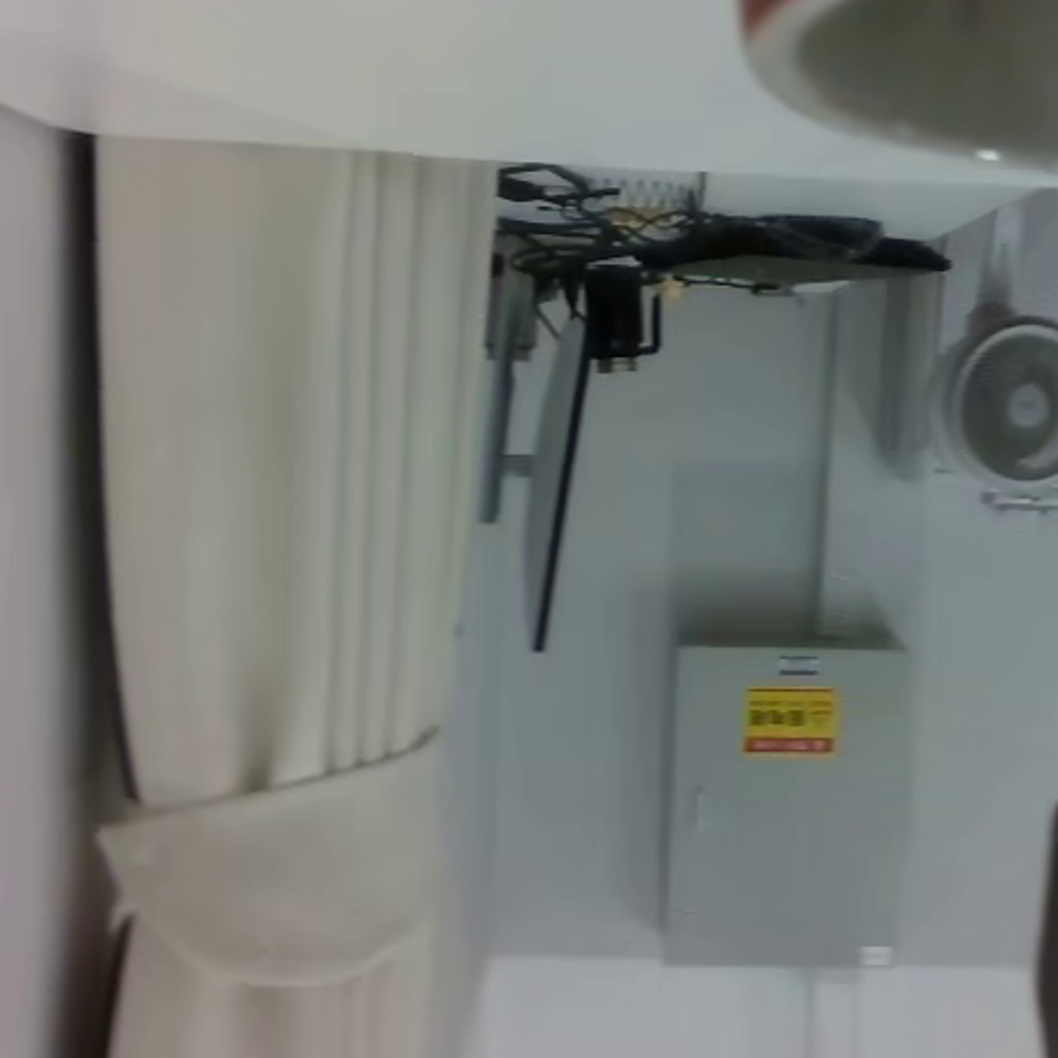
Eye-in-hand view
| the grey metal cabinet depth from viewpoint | 2.14 metres. |
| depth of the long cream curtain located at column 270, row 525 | 0.62 metres. |
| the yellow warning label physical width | 0.14 metres. |
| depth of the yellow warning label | 2.13 metres. |
